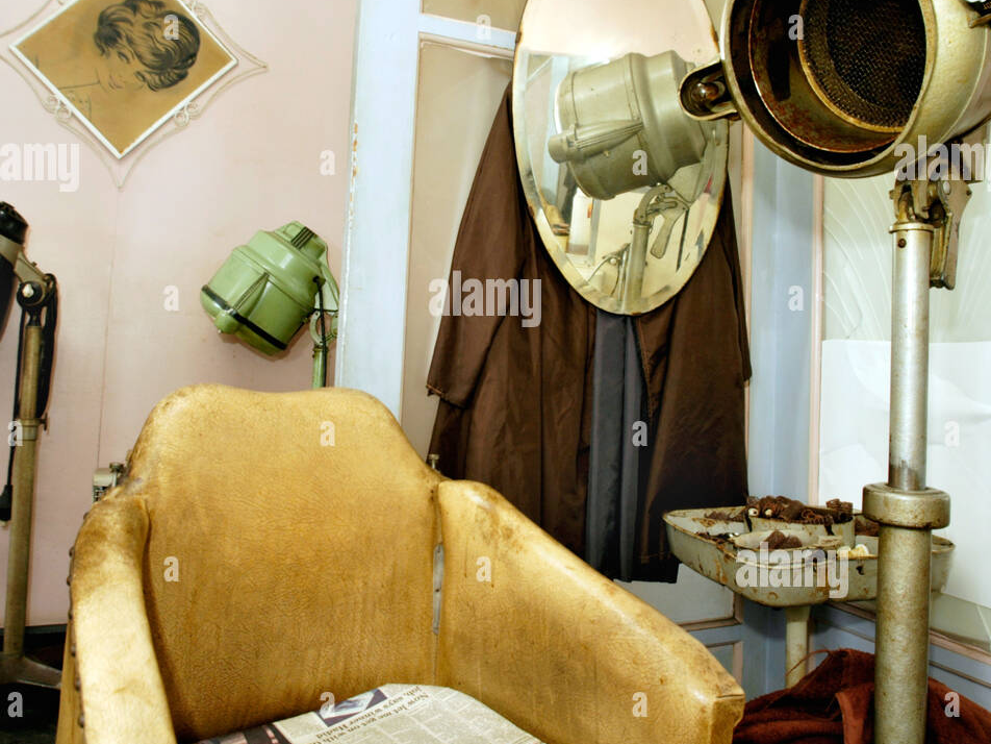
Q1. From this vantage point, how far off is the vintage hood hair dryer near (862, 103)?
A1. I'd estimate 101.1 cm.

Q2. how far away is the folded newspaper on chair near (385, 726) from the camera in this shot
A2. 88.5 cm, roughly.

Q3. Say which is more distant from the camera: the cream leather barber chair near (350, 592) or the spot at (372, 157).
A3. My answer is the spot at (372, 157).

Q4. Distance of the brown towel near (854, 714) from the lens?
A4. Close to 109.9 cm.

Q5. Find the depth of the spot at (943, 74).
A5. Maybe 84.9 cm.

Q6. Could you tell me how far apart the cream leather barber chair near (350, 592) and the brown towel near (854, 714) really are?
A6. It's about 65.6 cm.

